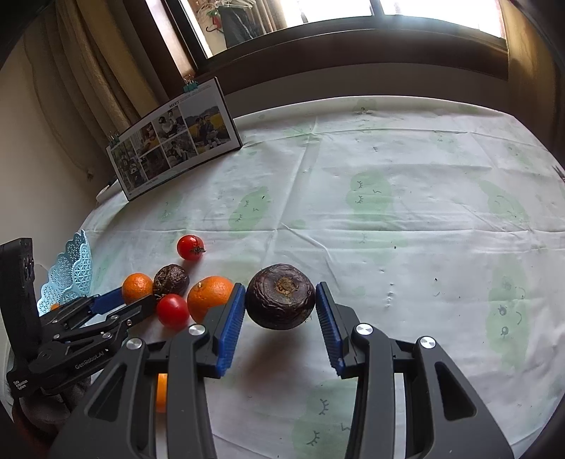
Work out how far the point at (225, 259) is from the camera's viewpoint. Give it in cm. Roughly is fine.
Depth: 19 centimeters.

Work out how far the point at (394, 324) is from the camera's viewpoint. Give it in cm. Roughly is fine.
Depth: 11 centimeters.

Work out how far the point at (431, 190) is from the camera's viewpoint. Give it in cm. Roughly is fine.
Depth: 17 centimeters.

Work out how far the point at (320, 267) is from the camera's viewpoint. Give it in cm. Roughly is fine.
Depth: 16 centimeters.

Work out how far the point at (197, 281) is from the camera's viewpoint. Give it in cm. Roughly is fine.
Depth: 19 centimeters.

